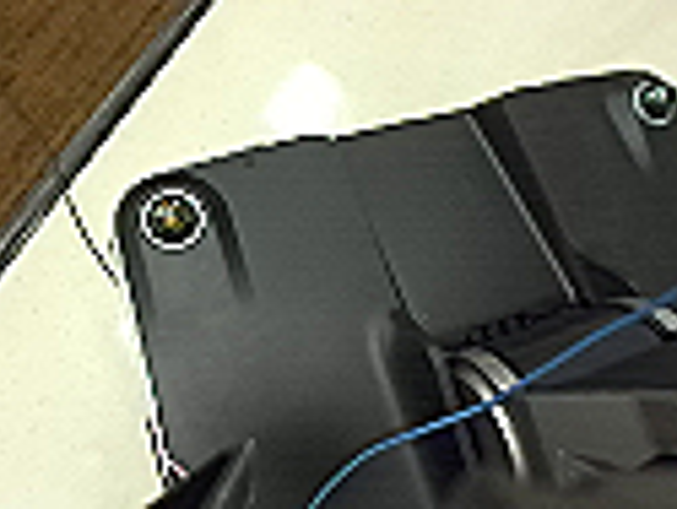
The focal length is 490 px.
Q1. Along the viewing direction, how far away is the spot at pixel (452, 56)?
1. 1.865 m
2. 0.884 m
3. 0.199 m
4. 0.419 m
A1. 2. 0.884 m

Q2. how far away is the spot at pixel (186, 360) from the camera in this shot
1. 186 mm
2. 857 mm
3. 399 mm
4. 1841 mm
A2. 3. 399 mm

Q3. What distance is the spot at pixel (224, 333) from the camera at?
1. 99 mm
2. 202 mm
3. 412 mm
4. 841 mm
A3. 3. 412 mm

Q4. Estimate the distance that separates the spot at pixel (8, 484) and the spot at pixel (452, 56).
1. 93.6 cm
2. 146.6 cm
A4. 1. 93.6 cm

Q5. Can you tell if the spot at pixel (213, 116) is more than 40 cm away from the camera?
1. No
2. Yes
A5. 2. Yes

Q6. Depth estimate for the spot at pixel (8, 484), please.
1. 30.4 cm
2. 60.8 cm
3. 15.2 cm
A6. 2. 60.8 cm

